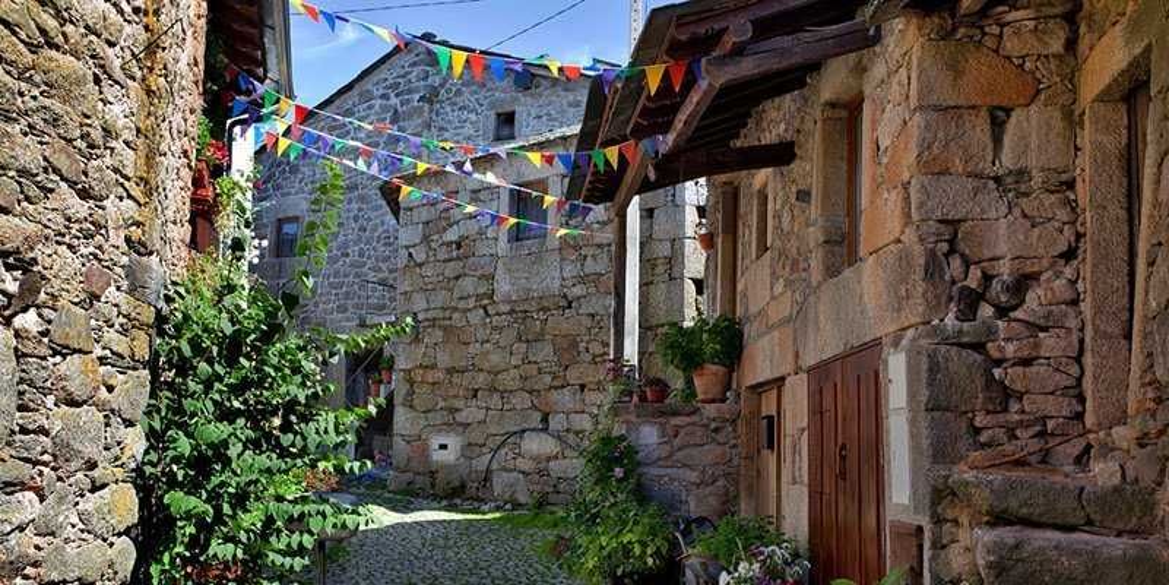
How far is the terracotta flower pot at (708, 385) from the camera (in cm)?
751.6
